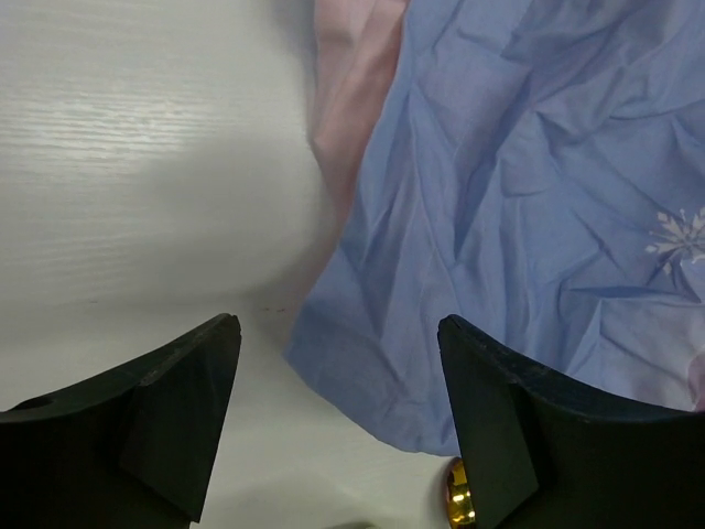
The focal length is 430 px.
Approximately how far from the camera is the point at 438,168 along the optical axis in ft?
0.655

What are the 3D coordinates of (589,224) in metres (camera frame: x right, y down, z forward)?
(0.115, -0.023, 0.210)

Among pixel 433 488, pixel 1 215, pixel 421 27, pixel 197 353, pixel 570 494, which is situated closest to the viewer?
pixel 570 494

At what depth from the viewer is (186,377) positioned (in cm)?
10.3

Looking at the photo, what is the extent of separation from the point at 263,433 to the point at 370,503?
0.082m

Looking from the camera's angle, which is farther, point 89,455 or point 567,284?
point 567,284

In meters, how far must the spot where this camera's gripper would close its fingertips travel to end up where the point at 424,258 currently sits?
0.062

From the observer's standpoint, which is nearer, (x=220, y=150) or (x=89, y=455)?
(x=89, y=455)

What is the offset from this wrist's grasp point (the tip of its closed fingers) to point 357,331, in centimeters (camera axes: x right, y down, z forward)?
(0.7, 1.1, 4.2)

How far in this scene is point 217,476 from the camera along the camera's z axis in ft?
0.690

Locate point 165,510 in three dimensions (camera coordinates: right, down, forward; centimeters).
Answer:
(-4.1, 5.2, 9.2)

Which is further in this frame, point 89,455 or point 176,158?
point 176,158

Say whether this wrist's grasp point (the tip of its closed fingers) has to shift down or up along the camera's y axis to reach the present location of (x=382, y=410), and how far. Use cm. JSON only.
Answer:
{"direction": "down", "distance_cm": 4.6}

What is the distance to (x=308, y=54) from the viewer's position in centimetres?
17.1

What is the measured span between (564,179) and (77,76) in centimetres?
20.6

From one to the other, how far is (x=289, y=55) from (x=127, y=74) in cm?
6.0

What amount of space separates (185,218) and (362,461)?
0.524 feet

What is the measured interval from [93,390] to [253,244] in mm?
106

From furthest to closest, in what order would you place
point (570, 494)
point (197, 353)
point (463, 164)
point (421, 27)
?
1. point (463, 164)
2. point (421, 27)
3. point (197, 353)
4. point (570, 494)

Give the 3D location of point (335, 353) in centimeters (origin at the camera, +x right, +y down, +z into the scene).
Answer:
(-0.9, 3.7, 19.2)

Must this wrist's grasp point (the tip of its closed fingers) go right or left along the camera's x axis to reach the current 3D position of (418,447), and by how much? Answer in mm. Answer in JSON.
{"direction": "right", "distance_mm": 34}

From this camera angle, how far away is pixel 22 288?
0.533ft

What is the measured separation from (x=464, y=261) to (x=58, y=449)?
0.175 meters

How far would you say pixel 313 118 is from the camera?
17.7cm

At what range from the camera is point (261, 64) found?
166 millimetres

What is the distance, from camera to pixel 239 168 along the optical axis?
0.563 feet

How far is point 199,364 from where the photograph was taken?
11.2cm
